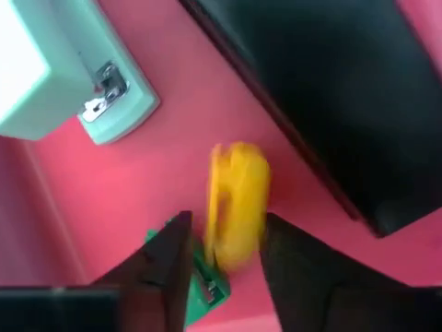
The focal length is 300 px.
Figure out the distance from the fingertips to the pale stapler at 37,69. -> roughly 7.5 cm
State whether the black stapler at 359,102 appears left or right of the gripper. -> Looks like right.
